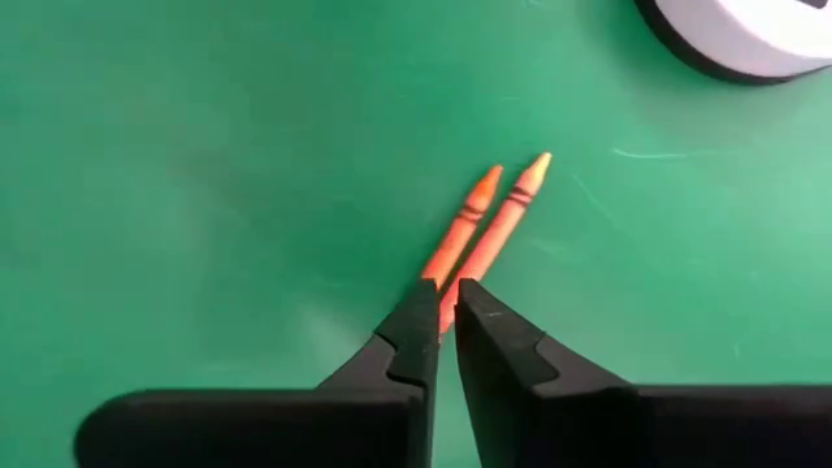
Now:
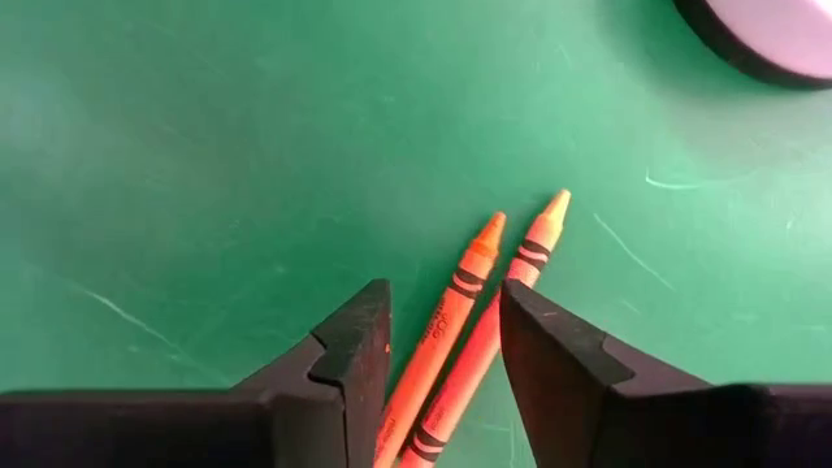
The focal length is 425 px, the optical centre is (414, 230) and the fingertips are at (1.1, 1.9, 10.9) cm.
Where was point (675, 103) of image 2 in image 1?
[643, 93]
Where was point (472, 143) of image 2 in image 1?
[480, 114]
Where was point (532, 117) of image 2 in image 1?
[526, 98]
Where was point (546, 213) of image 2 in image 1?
[532, 168]
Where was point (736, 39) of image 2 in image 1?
[691, 46]
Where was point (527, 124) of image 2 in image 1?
[522, 103]
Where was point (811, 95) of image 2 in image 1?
[761, 91]
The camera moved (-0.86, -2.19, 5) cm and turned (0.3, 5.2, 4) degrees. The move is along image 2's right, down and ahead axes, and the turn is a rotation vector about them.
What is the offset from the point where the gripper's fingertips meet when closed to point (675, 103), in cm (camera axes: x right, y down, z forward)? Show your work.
Same point in image 1: (643, 93)
Lens distortion: small
Corrected for the turn = (643, 93) rotated by (-0.3, -5.2, -4) degrees = (586, 87)
Parallax in x = 586 - 675 = -89 px
Pixels from centre = 586 - 414 = 172 px
Depth = (focal length × move right - pixels from centre × move ahead) / parallax = (425 × (-0.86) - 172 × 5) / (-89) = (-365.5 - 860) / (-89) = -1225.5 / (-89) = 13.8 cm
Right of the camera = (x - centre x) × depth / focal length = (675 - 414) × 13.8 / 425 = 8.5 cm
Down from the camera = (y - centre y) × depth / focal length = (103 - 230) × 13.8 / 425 = -4.1 cm
From the fingertips = (right, down, depth) - fingertips = (8.5, -4.1, 13.8) - (1.1, 1.9, 10.9) = (7.4, -6.0, 2.9) cm
Between the fingers? no
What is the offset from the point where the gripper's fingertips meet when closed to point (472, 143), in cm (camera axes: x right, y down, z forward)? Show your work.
Same point in image 1: (480, 114)
Lens distortion: small
Corrected for the turn = (480, 114) rotated by (-0.3, -5.2, -4) degrees = (433, 114)
Parallax in x = 433 - 472 = -39 px
Pixels from centre = 433 - 414 = 19 px
Depth = (focal length × move right - pixels from centre × move ahead) / parallax = (425 × (-0.86) - 19 × 5) / (-39) = (-365.5 - 95) / (-39) = -460.5 / (-39) = 11.8 cm
Right of the camera = (x - centre x) × depth / focal length = (472 - 414) × 11.8 / 425 = 1.6 cm
Down from the camera = (y - centre y) × depth / focal length = (143 - 230) × 11.8 / 425 = -2.4 cm
From the fingertips = (right, down, depth) - fingertips = (1.6, -2.4, 11.8) - (1.1, 1.9, 10.9) = (0.5, -4.3, 0.9) cm
Between the fingers? no
